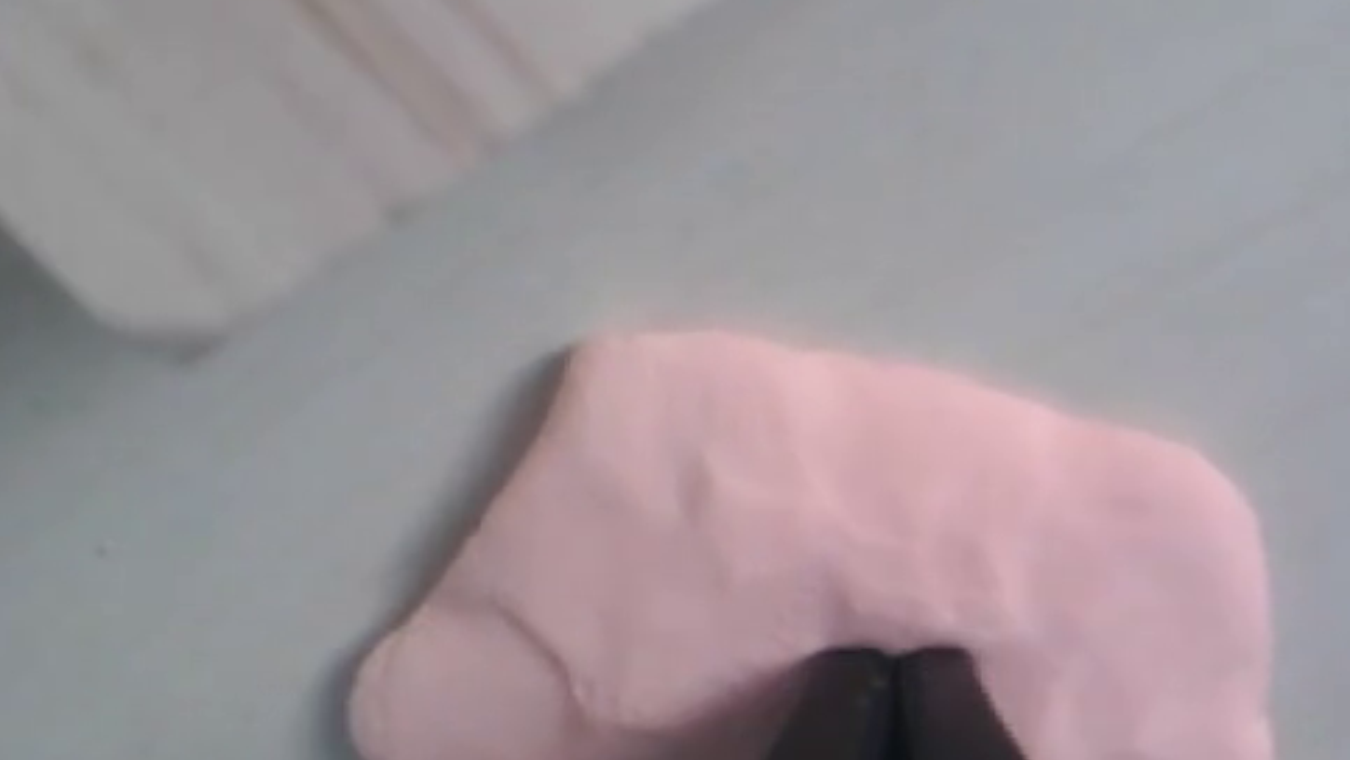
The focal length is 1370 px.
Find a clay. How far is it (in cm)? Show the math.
Position in the image: (730, 507)
Edge pixels: (457, 559), (1263, 688)
Apparent size = √((1263 - 457)² + (688 - 559)²) = 816 px
Physical size ≈ 7.2 cm
Depth = focal length · physical size / apparent size = 1370 · 7.2 / 816 = 12.1 cm
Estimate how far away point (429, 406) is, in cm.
11.7
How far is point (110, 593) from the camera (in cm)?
12.1
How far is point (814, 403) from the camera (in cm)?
11.1
